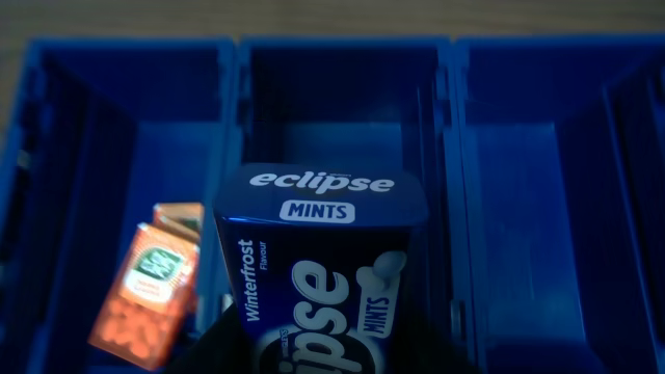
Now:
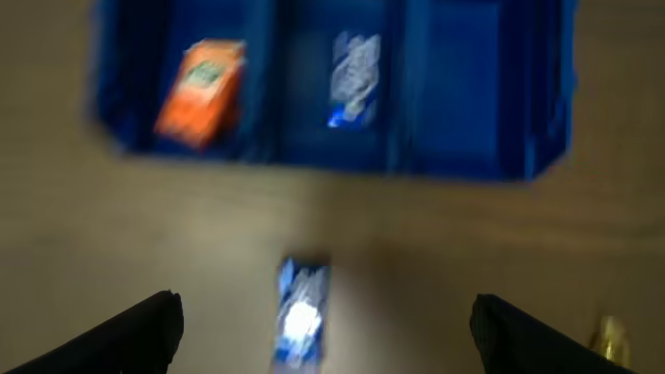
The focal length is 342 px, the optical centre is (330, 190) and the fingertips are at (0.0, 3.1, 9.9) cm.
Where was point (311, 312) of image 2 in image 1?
out of view
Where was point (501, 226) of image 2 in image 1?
out of view
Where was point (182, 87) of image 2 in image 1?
[126, 286]
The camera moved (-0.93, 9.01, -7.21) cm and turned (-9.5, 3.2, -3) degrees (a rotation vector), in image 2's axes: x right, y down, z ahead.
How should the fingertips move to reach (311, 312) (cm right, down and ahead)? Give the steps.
In image 1: out of view, so can't triangulate
Depth by eye ~ 25.7 cm
Right of the camera = (x - centre x) * depth / focal length = (311 - 330) * 25.7 / 342 = -1.4 cm
Down from the camera = (y - centre y) * depth / focal length = (312 - 190) * 25.7 / 342 = 9.2 cm
From the fingertips = (right, down, depth) - fingertips = (-1.4, 9.2, 25.7) - (0.0, 3.1, 9.9) = (-1.4, 6.1, 15.8) cm
Between the fingers? no
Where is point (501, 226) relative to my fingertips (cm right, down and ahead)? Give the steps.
In image 1: out of view, so can't triangulate
Depth by eye ~ 29.0 cm
Right of the camera = (x - centre x) * depth / focal length = (501 - 330) * 29.0 / 342 = 14.5 cm
Down from the camera = (y - centre y) * depth / focal length = (226 - 190) * 29.0 / 342 = 3.1 cm
From the fingertips = (right, down, depth) - fingertips = (14.5, 3.1, 29.0) - (0.0, 3.1, 9.9) = (14.5, 0.0, 19.1) cm
Between the fingers? no
